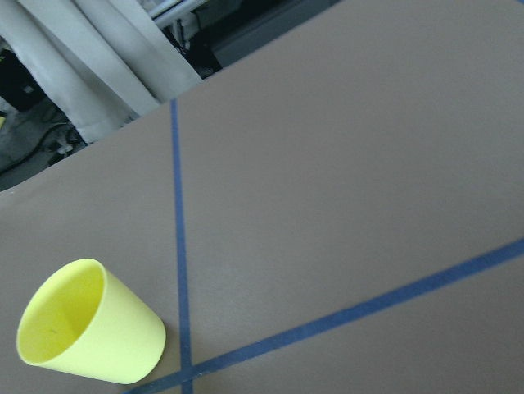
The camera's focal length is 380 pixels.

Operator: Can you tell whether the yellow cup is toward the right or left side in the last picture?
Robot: left
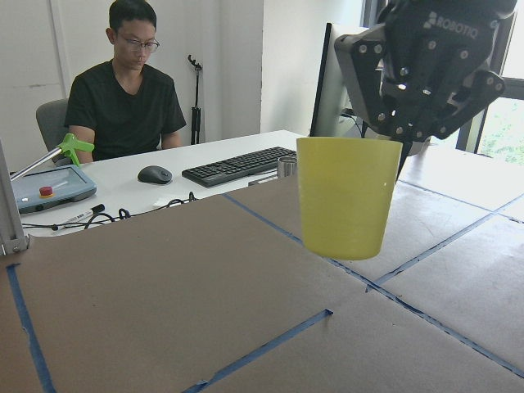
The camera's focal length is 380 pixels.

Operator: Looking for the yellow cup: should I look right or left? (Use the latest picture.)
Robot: right
